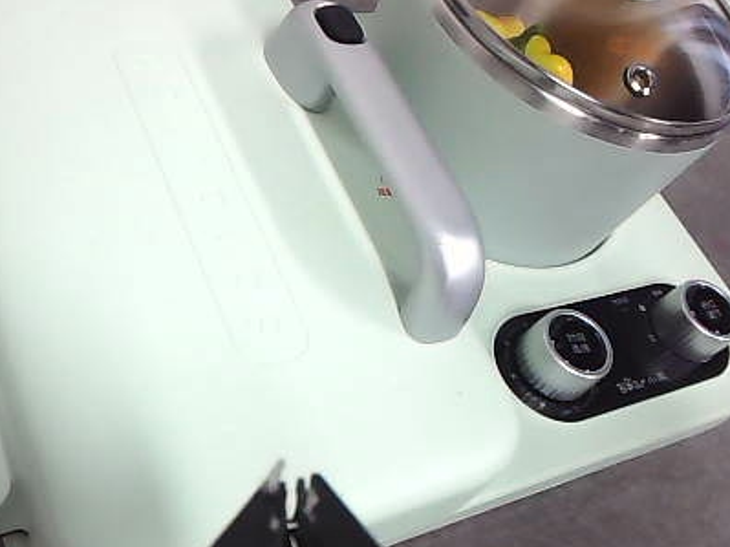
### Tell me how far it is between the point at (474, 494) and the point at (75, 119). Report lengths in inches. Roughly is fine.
8 inches

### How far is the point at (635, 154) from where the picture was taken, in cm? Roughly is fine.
33 centimeters

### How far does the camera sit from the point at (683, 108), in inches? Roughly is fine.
14 inches

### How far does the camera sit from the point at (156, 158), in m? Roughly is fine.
0.30 meters

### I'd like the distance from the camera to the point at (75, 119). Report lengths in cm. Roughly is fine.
29 centimeters

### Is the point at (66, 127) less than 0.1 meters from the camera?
no

